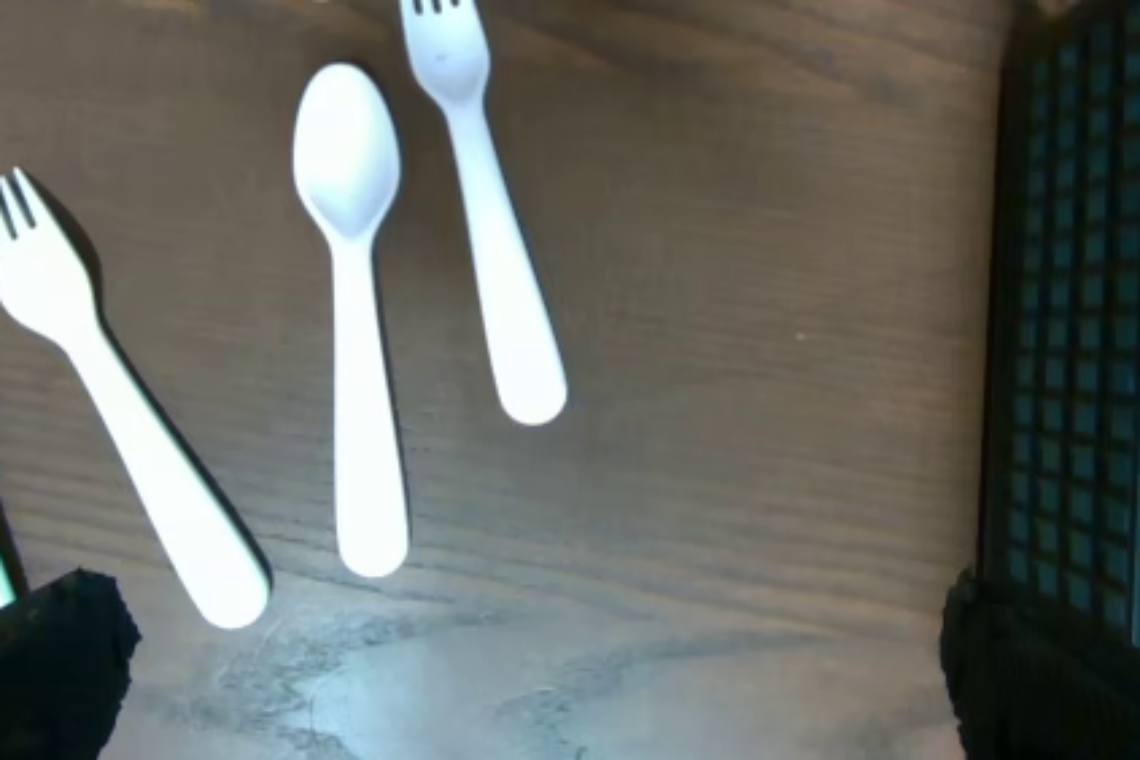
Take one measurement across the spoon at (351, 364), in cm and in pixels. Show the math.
True size ~ 16.1 cm
Edges: (345, 65), (356, 572)
Size in the image = sqrt((356 - 345)**2 + (572 - 65)**2) = 507 px
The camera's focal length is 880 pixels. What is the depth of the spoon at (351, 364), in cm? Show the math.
Distance = focal length * true size / size in the image = 880 * 16.1 / 507 = 27.9 cm
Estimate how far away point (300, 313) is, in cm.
28.1
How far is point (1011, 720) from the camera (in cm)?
8.2
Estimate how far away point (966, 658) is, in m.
0.09
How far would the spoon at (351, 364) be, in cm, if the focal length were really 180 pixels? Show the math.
Distance = focal length * true size / size in the image = 180 * 16.1 / 507 = 5.7 cm
